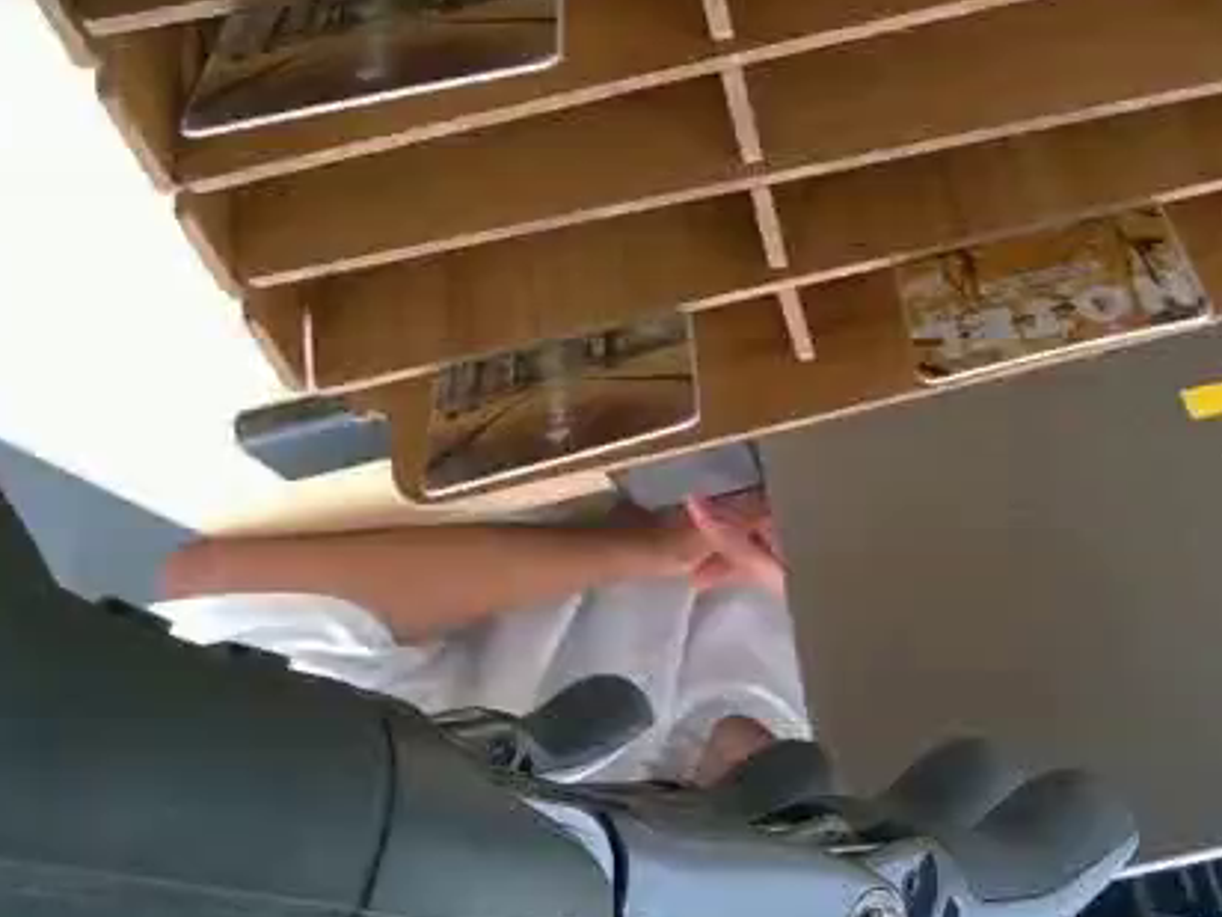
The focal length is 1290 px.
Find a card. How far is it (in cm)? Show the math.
Location: (413, 31)
Endpoints: (204, 71), (561, 0)
Size in pixels = √((561 − 204)² + (71 − 0)²) = 364 px
Actual size ≈ 5.5 cm
Distance = focal length × actual size / size in pixels = 1290 × 5.5 / 364 = 19.5 cm
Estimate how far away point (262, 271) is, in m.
0.24
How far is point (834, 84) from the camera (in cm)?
23.8
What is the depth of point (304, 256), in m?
0.24
